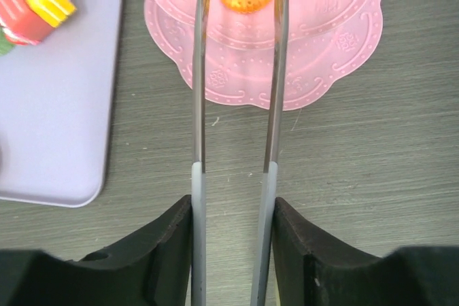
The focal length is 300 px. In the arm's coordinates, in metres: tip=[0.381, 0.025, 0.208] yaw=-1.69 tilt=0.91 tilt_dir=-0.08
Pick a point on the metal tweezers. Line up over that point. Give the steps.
Metal tweezers: at (198, 212)
Where the gripper would land: (242, 188)
Gap right in the image ≈ -0.015 m
Gap up in the image ≈ -0.004 m
Image right, in the arm's axes = (cos(yaw), sin(yaw)) = (cos(-1.69), sin(-1.69)) = (-0.119, -0.993)
Image up, in the arm's axes = (-sin(yaw), cos(yaw)) = (0.993, -0.119)
Move = gap right × image right + gap up × image up = -0.015 × (-0.119, -0.993) + (-0.004) × (0.993, -0.119) = (-0.002, 0.015) m
Target = tip + move = (0.381, 0.025) + (-0.002, 0.015) = (0.379, 0.040) m
Distance to move = √((-0.002)² + 0.015²) = 0.015 m
Lined up before moving (within 0.02 m)? 0.015 < 0.02, so yes
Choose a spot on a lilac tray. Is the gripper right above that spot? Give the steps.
Lilac tray: at (34, 94)
Where the gripper would land: (242, 188)
Gap right in the image ≈ -0.245 m
Gap up in the image ≈ 0.110 m
Image right, in the arm's axes = (cos(yaw), sin(yaw)) = (cos(-1.69), sin(-1.69)) = (-0.119, -0.993)
Image up, in the arm's axes = (-sin(yaw), cos(yaw)) = (0.993, -0.119)
Move = gap right × image right + gap up × image up = -0.245 × (-0.119, -0.993) + 0.110 × (0.993, -0.119) = (0.138, 0.230) m
Target = tip + move = (0.381, 0.025) + (0.138, 0.230) = (0.519, 0.255) m
Distance to move = √(0.138² + 0.230²) = 0.268 m
Lined up (within 0.02 m)? 0.268 ≥ 0.02, so no
